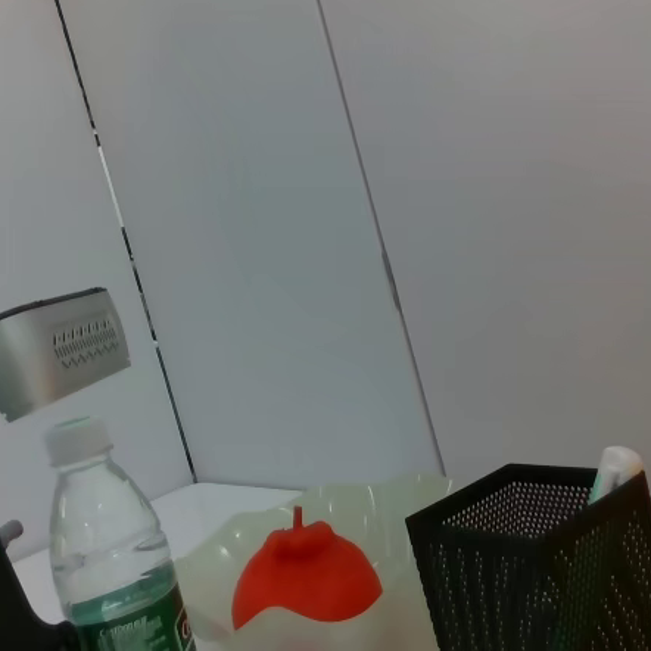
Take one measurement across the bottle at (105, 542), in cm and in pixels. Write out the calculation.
Actual size ≈ 5.6 cm
Edge pixels: (50, 557), (160, 528)
Size in pixels = √((160 - 50)² + (557 - 528)²) = 114 px
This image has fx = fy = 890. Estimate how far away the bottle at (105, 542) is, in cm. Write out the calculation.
Distance from the camera = focal length × actual size / size in pixels = 890 × 5.6 / 114 = 43.7 cm
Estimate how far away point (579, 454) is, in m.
0.619
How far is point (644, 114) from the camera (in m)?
0.526
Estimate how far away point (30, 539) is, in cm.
92.7
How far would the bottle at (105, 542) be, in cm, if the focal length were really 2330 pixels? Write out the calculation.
Distance from the camera = focal length × actual size / size in pixels = 2330 × 5.6 / 114 = 114.5 cm
